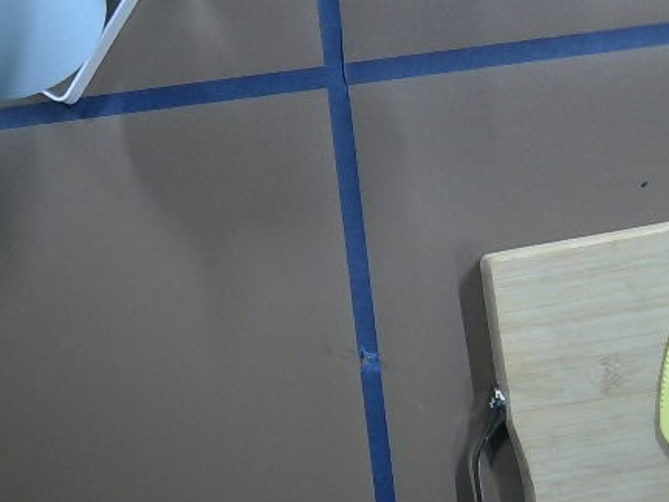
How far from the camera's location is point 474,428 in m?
0.34

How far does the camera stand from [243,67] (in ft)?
1.07

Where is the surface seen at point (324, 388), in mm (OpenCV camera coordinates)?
(-5, 65, 337)

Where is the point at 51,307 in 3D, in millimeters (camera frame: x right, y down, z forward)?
(-131, 26, 329)

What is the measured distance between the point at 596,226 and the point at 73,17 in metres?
0.24

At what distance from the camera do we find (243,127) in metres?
0.33

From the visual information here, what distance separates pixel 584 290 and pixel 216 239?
16.7 cm

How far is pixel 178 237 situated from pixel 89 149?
57mm

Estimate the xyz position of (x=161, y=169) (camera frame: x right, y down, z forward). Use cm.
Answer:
(-7.9, -3.7, 32.8)

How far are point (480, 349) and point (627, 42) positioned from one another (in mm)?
153

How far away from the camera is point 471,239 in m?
0.34

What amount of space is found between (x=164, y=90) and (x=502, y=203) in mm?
162

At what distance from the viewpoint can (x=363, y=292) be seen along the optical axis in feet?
1.10

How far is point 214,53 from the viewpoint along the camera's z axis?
32.6cm

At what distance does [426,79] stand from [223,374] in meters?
0.16

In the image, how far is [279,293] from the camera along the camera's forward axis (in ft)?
1.09

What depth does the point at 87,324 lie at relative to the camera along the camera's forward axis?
330 mm

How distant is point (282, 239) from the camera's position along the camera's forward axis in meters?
0.33
